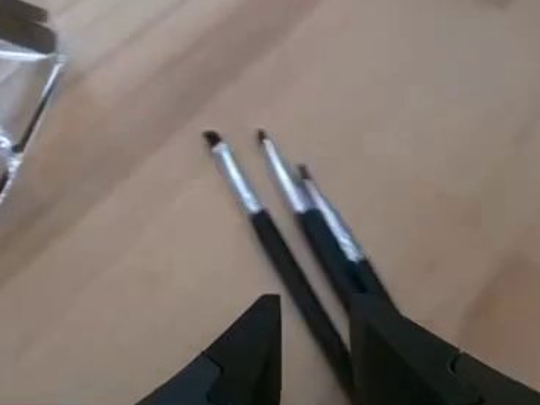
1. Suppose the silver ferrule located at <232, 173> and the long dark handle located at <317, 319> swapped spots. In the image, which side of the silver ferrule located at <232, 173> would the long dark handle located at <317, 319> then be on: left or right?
left
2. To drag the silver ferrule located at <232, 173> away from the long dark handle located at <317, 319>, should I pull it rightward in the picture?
no
